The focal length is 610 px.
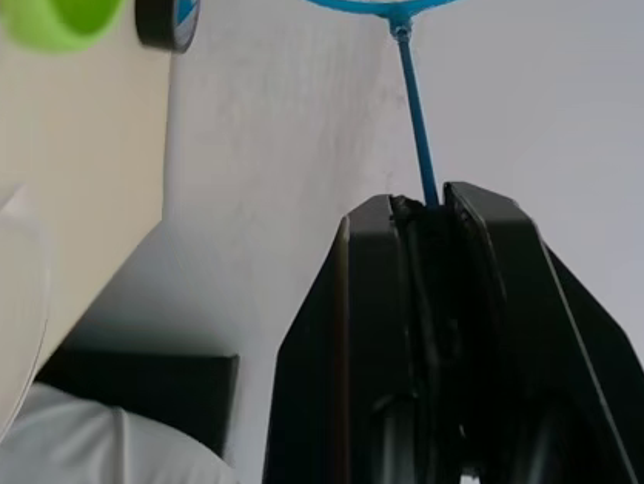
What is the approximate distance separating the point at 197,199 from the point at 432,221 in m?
0.718

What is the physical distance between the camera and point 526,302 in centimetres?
6.4

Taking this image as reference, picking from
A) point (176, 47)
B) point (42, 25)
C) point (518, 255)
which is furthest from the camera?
point (176, 47)

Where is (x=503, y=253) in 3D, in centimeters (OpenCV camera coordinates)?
(2.1, 0.1, 6.9)

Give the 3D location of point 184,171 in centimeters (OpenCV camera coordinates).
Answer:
(-17.2, -8.9, 76.3)

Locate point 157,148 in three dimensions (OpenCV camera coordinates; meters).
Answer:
(-0.194, -0.112, 0.722)

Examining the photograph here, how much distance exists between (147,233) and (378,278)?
2.428 feet

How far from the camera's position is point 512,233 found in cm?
7.2

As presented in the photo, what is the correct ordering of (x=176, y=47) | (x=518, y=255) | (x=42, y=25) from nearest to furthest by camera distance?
(x=518, y=255)
(x=42, y=25)
(x=176, y=47)

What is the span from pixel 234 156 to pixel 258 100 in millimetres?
76

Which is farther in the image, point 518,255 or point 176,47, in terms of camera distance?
point 176,47

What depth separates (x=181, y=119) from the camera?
0.735 metres

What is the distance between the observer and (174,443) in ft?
2.465

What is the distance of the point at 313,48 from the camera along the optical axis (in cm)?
68.2

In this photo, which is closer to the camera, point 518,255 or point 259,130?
point 518,255

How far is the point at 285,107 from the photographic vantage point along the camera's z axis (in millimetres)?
714

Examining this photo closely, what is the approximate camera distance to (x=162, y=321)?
0.851m

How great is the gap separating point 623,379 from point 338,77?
66.2 centimetres

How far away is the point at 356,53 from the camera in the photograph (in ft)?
2.222

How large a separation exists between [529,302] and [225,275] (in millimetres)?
765

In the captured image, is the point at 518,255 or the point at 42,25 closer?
the point at 518,255

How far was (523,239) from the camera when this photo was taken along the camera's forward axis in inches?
2.78

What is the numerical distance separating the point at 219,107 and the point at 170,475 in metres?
0.436
